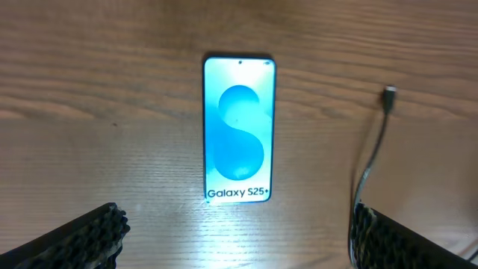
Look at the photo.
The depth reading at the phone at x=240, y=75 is 244 millimeters.
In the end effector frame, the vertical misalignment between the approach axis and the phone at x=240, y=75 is 18 millimeters up.
